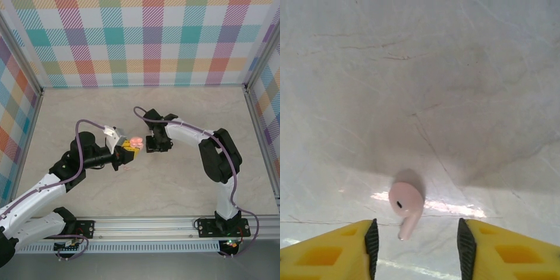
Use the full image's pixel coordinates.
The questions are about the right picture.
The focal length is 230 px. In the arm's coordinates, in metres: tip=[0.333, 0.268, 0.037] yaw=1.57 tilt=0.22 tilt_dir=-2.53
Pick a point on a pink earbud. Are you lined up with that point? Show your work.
Pink earbud: at (406, 205)
Where the gripper would land: (423, 202)
Error right in the picture: about -0.008 m
Error up in the picture: about 0.000 m
Picture right, in the arm's axes = (cos(yaw), sin(yaw)) = (cos(1.57), sin(1.57)) = (0.001, 1.000)
Picture up, in the arm's axes = (-sin(yaw), cos(yaw)) = (-1.000, 0.001)
Move = error right * picture right + error up * picture up = -0.008 * (0.001, 1.000) + 0.000 * (-1.000, 0.001) = (0.000, -0.008) m
Goal = tip + move = (0.333, 0.268) + (0.000, -0.008) = (0.333, 0.260) m
Distance to move = sqrt(0.000^2 + (-0.008)^2) = 0.008 m
Lined up (within 0.02 m)? 0.008 < 0.02, so yes
